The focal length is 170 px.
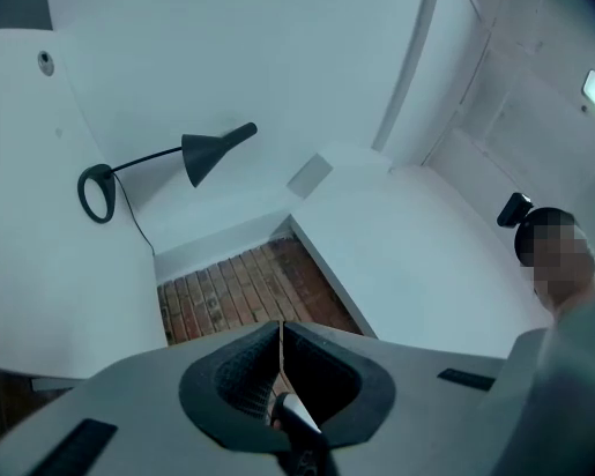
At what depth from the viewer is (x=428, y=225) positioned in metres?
0.941

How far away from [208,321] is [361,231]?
783 mm

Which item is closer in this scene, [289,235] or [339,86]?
[339,86]

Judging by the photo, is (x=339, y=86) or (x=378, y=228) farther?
(x=378, y=228)

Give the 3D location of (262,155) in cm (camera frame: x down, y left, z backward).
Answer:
(-34.1, 13.8, -66.5)

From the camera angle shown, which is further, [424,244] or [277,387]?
[424,244]

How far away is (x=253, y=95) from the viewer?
459 mm

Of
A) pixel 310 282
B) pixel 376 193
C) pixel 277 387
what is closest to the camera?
pixel 277 387

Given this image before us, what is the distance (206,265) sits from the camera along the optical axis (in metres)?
0.728

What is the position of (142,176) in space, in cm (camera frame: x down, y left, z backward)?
(-20.9, 51.2, -43.3)

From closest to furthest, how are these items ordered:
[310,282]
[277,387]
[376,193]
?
[277,387], [310,282], [376,193]

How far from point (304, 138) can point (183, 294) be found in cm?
86.7

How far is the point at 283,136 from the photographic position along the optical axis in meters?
0.649

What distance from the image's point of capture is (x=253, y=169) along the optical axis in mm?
692

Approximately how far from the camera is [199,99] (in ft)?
1.247

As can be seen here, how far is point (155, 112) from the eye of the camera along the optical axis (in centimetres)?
33.1

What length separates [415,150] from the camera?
1205 millimetres

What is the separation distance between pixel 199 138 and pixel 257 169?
0.368 m

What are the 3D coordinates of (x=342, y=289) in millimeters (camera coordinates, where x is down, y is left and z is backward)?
(198, -175, -653)

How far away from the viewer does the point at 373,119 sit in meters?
0.821

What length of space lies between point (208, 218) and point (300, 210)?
1.398 feet

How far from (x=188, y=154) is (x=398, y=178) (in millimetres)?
1353

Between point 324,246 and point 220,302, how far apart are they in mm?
498
